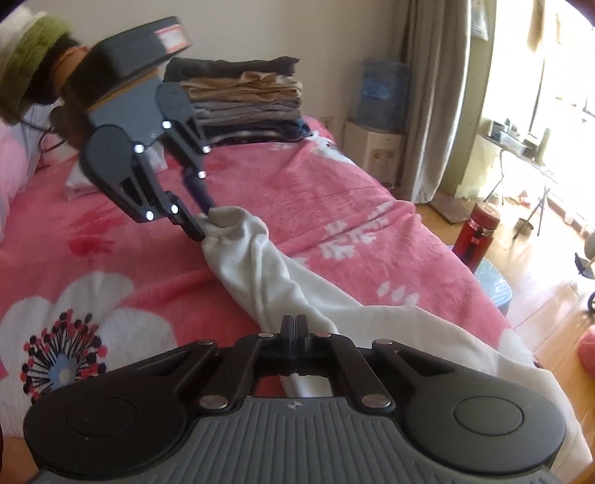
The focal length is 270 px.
What's the depth of the spot at pixel (90, 274) in this frame? Tell me briefly. The depth is 244 mm.
In this picture, how far from the camera is the spot at pixel (87, 325)? Tell me briefly. Around 201 mm.
Camera distance of the spot at pixel (194, 31)? Tell me briefly. The depth is 929 mm.
which is deeper the spot at pixel (230, 276) or the spot at pixel (132, 245)
Tell me briefly. The spot at pixel (132, 245) is deeper.
Let me know the depth of the spot at pixel (97, 229). Tell me briefly. Roughly 299 mm.
Estimate the camera's range to the spot at pixel (126, 236). Tell me briefly. Roughly 294 mm from the viewpoint.
How much distance lies between the spot at pixel (97, 229) and the spot at pixel (194, 31), point to point? Tell me briefly. It comes to 1216 mm.
How far off is the spot at pixel (126, 236) from the spot at pixel (230, 276)? Tell me briefly. Somewhere around 175 mm.
